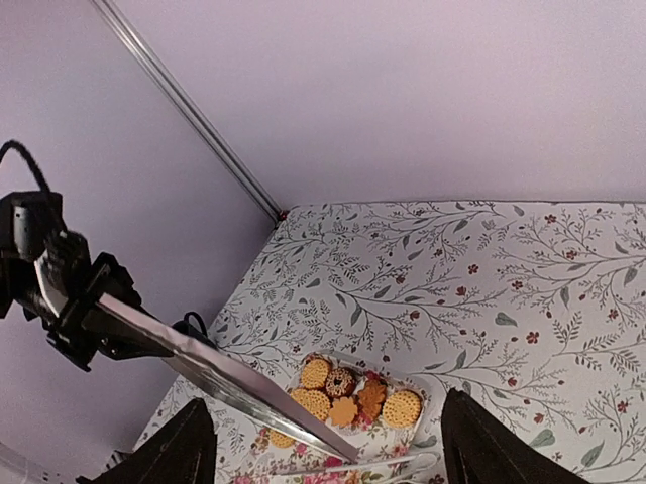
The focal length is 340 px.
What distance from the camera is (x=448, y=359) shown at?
0.396 m

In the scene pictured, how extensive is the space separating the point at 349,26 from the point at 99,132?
0.529 m

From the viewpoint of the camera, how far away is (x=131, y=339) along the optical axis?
23.8 cm

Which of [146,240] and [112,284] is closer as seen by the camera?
[112,284]

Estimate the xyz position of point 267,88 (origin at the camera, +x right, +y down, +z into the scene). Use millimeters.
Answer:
(-104, -279, 585)

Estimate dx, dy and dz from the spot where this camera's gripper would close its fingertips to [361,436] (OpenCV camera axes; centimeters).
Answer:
(4.5, 19.2, 28.6)

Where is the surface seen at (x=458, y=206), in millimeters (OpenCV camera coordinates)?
(232, -59, 564)

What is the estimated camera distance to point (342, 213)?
28.97 inches

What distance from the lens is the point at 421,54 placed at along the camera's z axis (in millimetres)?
407

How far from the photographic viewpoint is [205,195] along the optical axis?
776 millimetres

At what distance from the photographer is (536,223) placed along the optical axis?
1.471ft

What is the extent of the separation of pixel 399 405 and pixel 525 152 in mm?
393

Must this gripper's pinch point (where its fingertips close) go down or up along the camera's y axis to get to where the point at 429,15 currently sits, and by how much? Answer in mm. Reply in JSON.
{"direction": "up", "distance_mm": 334}

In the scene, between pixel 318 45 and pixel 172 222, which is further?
pixel 172 222

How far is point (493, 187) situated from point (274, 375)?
476 mm

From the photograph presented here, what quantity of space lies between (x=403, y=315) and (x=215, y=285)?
0.492 metres

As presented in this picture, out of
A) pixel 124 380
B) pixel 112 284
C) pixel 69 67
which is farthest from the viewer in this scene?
pixel 124 380

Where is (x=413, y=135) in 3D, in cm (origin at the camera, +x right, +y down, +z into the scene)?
(14.3, -16.9, 52.7)

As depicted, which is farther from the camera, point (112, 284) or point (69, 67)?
point (69, 67)

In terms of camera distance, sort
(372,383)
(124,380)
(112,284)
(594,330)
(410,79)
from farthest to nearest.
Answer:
(124,380), (410,79), (372,383), (594,330), (112,284)

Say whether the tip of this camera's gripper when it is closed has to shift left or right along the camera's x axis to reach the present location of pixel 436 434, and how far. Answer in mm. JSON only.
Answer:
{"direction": "right", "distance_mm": 127}

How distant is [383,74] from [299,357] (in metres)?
0.455

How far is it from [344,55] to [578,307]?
0.471m

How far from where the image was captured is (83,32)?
516 mm

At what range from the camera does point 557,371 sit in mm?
304

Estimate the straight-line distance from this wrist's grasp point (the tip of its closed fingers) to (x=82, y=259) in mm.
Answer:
229

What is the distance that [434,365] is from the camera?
401 mm
